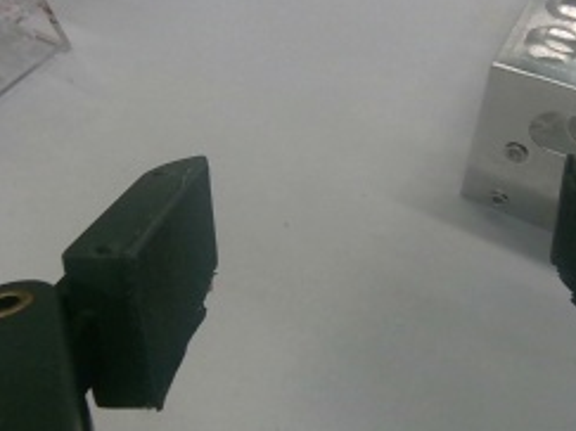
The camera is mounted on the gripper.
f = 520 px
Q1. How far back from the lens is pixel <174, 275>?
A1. 83 mm.

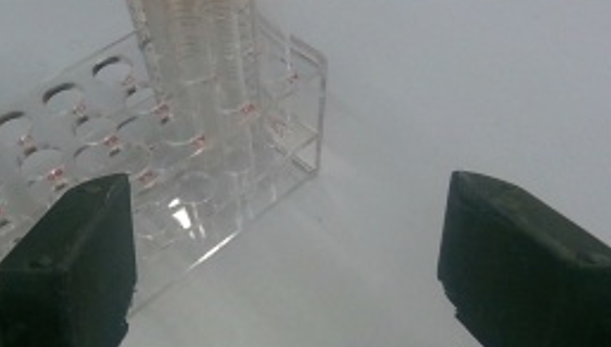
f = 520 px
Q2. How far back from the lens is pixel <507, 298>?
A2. 84 mm.

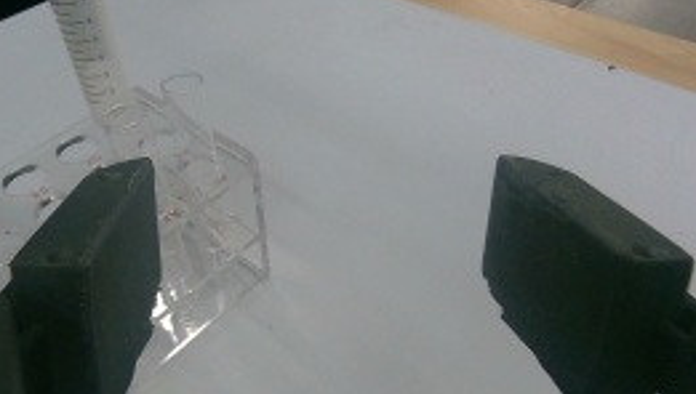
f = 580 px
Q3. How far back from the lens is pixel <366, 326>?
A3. 250 mm.

